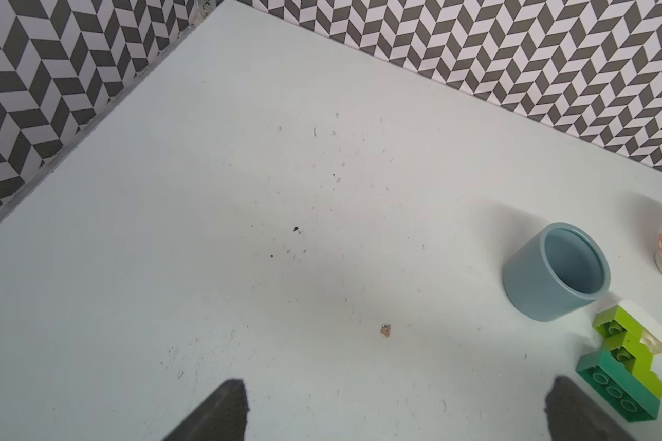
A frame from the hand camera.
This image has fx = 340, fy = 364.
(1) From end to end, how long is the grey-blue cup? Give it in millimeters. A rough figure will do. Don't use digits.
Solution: One hundred millimetres.
